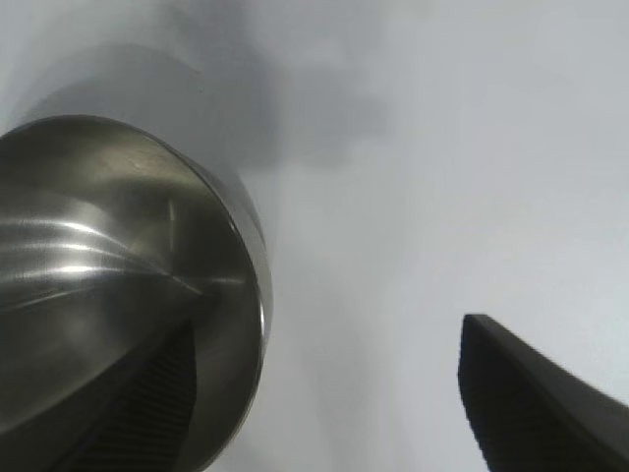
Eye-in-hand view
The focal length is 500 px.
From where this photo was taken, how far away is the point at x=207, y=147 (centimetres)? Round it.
34

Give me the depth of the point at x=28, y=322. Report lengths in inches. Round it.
12

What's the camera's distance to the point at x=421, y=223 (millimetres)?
313

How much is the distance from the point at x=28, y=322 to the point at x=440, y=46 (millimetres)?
301

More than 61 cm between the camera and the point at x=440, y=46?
no

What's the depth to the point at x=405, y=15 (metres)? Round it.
0.31

